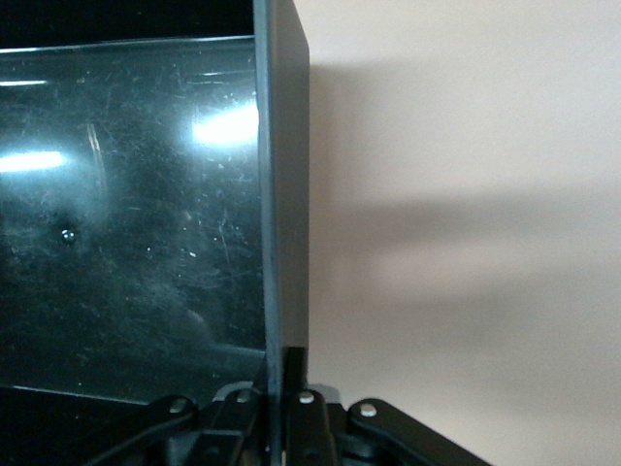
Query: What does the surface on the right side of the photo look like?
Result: It is a plain, pale beige surface with soft shadows on it.
Query: Which of the spot at pixel [274, 442] and the spot at pixel [548, 162] is the camera farther from?
Result: The spot at pixel [548, 162].
Query: Which is farther out, the spot at pixel [164, 32] or the box wall near [282, 194]?
Result: The spot at pixel [164, 32].
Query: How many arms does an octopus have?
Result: An octopus has eight arms.
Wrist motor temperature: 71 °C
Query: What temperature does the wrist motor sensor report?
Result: The wrist motor sensor reports 71 °C.
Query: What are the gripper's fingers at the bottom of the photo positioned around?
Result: They are positioned on either side of the upright grey edge of a dark container.
Query: How much distance lies between the box wall near [282, 194] and the spot at pixel [528, 299], point to point, in m?
Result: About 0.213 m.
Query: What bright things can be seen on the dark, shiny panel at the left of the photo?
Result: Reflections of lights
Query: Taking 0.5 m as the threshold, is the spot at pixel [408, 404] beyond it from the camera?
Result: No.
